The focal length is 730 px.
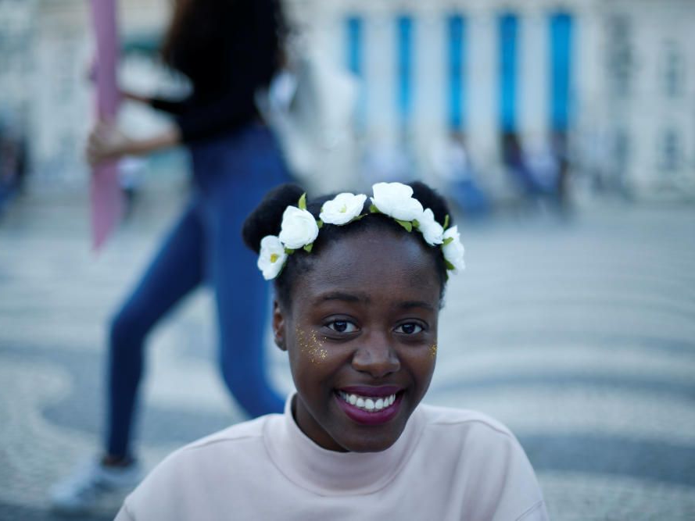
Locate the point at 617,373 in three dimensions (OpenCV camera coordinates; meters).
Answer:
(1.44, 0.60, 3.85)

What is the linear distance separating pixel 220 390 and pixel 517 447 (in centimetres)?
261

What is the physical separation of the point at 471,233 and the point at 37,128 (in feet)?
93.1

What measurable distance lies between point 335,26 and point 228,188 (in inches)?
1349

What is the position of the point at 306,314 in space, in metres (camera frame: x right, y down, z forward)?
(-0.08, 0.10, 1.35)

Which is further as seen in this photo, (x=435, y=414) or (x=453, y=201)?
(x=453, y=201)

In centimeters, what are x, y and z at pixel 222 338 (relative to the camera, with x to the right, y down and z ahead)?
(-37, 23, 214)

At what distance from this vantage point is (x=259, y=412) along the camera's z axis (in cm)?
207

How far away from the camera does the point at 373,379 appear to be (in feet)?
4.20

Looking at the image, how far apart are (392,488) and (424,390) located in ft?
0.63

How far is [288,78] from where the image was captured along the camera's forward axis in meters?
2.50

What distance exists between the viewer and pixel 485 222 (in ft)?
47.2

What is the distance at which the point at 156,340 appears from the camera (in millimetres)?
4951

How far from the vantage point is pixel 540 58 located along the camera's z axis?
3530cm

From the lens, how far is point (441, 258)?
143cm

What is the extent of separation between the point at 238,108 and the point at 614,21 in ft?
116

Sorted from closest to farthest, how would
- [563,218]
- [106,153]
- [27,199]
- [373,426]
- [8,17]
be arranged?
1. [373,426]
2. [106,153]
3. [563,218]
4. [27,199]
5. [8,17]

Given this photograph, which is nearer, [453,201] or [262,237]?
[262,237]

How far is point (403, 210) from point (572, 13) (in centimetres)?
3654

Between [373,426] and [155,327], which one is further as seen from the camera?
[155,327]

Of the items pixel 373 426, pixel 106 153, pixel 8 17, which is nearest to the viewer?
pixel 373 426

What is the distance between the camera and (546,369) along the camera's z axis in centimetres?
398

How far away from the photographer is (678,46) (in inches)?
1216
